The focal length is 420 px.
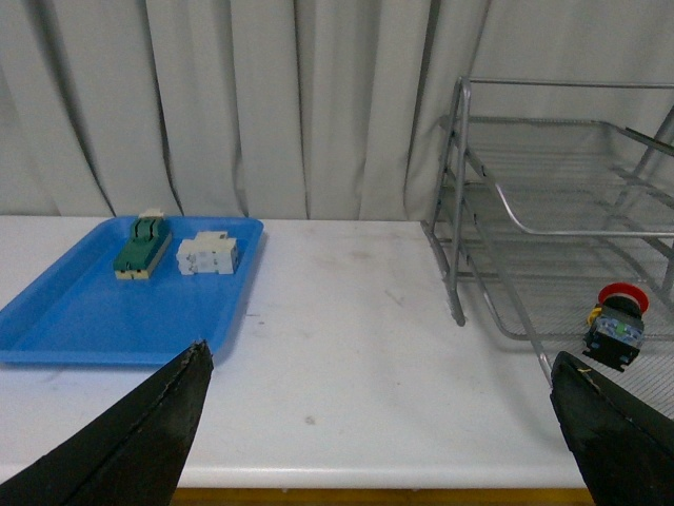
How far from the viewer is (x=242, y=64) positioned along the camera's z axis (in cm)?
59.6

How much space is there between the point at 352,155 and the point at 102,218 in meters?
0.45

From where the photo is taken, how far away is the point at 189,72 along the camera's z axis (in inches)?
23.85

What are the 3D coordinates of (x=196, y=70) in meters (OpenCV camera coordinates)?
(-0.203, -0.273, 0.605)

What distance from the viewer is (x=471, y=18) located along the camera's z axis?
1.847 ft

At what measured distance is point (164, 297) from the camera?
0.55m

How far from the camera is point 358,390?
1.406 ft

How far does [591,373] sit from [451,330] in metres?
0.44

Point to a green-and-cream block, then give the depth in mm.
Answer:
[142,248], 604 mm

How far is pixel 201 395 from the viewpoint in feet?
0.31

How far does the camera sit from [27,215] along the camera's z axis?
73.7cm

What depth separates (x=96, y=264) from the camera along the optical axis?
61.0cm

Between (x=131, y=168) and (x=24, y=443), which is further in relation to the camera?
(x=131, y=168)

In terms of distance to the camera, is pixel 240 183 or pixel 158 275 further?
pixel 240 183

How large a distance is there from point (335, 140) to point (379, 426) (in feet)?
1.45

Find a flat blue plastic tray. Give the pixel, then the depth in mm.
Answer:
(96,317), 514 mm

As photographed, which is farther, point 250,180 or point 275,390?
point 250,180

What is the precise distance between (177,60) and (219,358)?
425mm

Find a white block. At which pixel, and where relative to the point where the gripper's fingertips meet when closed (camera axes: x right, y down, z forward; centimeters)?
(207,254), offset (-18.8, -2.8, 48.2)

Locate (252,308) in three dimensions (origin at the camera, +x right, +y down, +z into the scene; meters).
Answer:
(-0.108, 0.063, 0.537)
